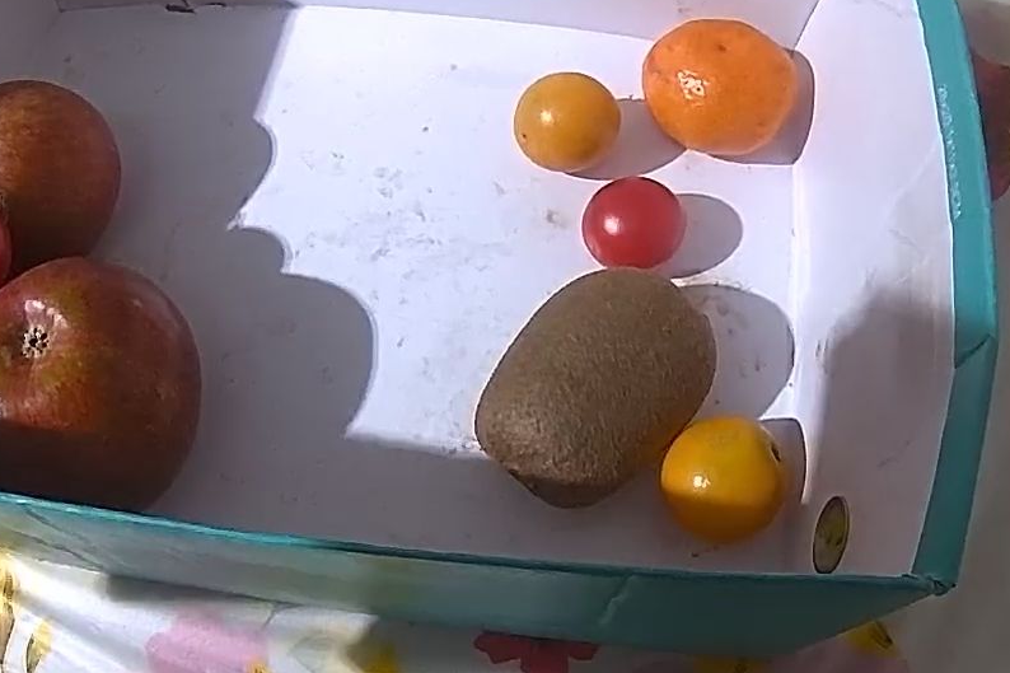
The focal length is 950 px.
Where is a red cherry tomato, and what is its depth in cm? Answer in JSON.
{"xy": [630, 215], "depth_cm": 26.2}
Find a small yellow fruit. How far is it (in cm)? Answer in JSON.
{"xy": [721, 473], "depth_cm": 23.8}
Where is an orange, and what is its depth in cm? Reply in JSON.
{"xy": [715, 78], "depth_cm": 26.5}
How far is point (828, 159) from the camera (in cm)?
26.6
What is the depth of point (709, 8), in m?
0.285
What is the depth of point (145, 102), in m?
0.282
